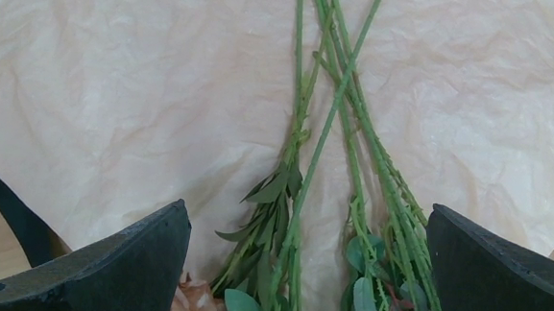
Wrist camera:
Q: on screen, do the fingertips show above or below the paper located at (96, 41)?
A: below
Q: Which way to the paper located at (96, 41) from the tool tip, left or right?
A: left
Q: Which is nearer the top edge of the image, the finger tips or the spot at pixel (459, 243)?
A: the finger tips
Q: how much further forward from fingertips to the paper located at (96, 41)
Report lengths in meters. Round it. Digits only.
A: 0.20
